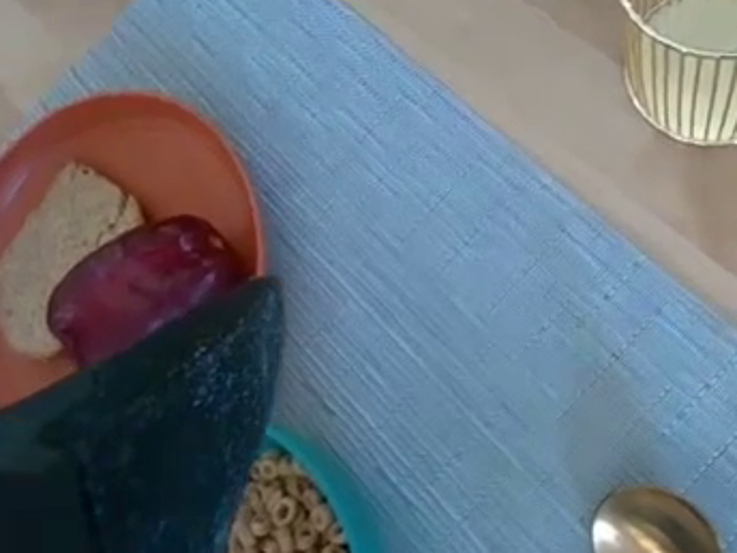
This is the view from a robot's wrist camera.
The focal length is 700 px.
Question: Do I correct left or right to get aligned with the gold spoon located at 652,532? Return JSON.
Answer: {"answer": "right"}

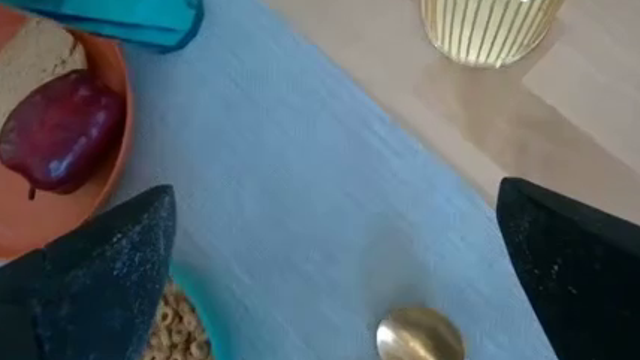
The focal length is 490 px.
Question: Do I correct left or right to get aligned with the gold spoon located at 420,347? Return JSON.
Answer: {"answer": "right"}

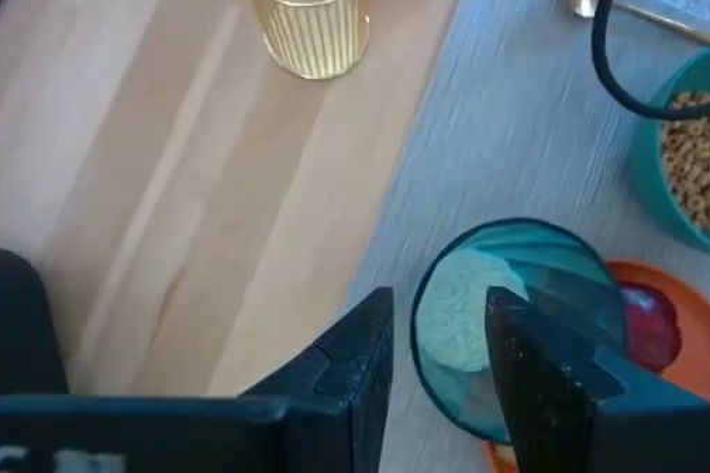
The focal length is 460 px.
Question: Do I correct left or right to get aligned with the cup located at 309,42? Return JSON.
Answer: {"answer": "left"}

